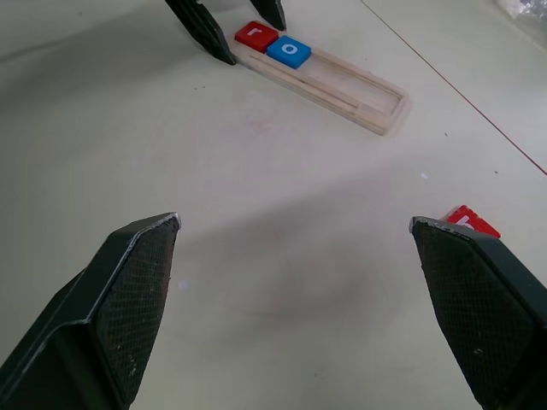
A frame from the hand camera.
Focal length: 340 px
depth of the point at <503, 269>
6.6 cm
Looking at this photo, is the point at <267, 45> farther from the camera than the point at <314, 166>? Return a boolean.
True
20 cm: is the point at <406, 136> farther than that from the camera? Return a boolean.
True
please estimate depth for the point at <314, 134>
26.3 cm
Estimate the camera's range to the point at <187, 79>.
28.5 cm
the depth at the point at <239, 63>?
30.0 cm
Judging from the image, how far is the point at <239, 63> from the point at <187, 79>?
5.0 cm
